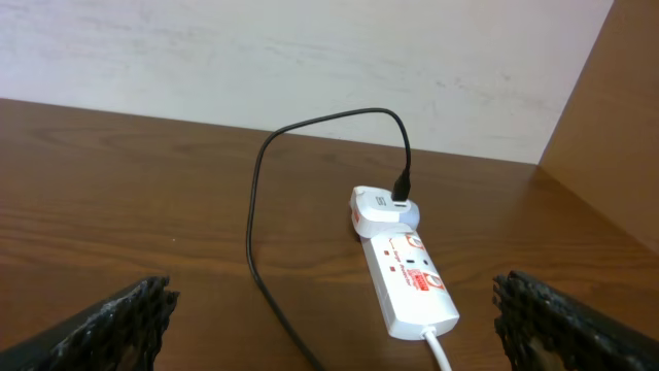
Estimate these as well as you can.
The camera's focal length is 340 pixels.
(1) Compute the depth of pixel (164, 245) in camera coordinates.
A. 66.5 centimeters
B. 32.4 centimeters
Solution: B. 32.4 centimeters
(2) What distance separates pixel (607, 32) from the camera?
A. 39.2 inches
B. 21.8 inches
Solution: B. 21.8 inches
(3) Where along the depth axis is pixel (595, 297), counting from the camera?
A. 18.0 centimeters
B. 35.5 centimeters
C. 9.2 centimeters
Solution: B. 35.5 centimeters
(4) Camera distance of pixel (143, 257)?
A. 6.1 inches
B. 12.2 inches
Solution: B. 12.2 inches
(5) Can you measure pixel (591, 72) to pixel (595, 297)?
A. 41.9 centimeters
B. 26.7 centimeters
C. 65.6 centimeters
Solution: A. 41.9 centimeters
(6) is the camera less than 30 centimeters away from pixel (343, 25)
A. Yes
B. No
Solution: B. No
